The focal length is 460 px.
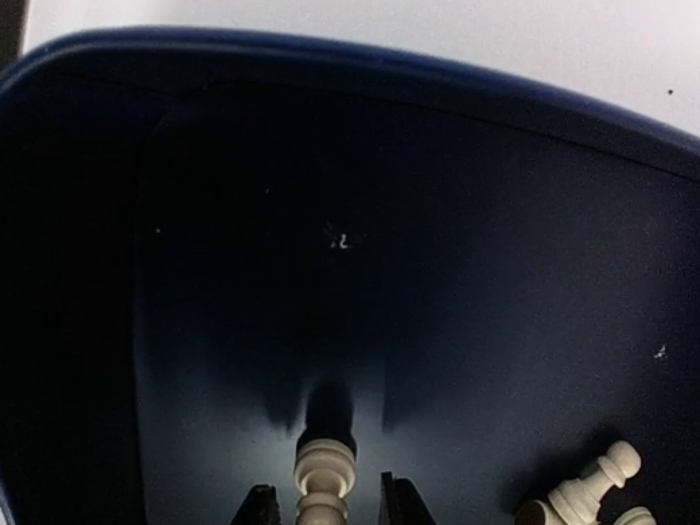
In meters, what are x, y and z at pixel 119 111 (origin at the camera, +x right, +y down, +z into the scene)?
(-0.038, -0.025, 0.068)

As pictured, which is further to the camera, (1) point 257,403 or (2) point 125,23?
(1) point 257,403

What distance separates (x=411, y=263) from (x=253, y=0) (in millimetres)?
66

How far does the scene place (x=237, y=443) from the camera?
0.110 meters

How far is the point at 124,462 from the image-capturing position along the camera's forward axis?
9.9cm

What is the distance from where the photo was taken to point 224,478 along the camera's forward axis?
0.113m

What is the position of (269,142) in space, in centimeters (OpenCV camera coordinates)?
(-1.6, -2.5, 9.1)

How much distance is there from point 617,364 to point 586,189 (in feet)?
0.156

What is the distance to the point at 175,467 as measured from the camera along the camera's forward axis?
4.42 inches

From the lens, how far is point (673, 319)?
4.06 inches

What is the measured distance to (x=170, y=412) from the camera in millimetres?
107

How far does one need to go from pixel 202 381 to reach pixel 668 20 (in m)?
0.146

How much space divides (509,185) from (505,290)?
23mm

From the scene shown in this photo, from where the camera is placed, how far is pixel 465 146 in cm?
9.2

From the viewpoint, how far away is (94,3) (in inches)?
3.29

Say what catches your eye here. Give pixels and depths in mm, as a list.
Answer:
- dark blue tray (73, 282): 68 mm
